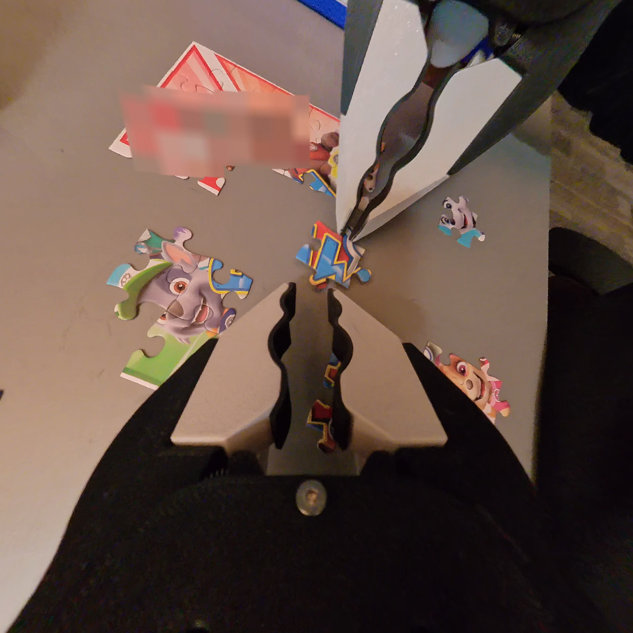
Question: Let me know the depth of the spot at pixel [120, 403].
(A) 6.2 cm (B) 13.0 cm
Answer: B

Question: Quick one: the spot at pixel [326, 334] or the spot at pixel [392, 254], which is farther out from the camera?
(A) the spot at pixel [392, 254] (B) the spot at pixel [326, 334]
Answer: A

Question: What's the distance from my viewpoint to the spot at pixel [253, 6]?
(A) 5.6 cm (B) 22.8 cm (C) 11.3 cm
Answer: B

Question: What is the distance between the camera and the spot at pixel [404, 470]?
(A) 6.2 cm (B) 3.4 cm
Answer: A

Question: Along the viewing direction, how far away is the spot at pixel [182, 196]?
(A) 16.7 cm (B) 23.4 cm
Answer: A

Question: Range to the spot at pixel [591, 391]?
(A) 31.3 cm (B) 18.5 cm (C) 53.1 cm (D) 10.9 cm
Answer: B

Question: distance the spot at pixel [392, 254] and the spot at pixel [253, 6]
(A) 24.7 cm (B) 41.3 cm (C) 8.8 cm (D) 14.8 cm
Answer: A

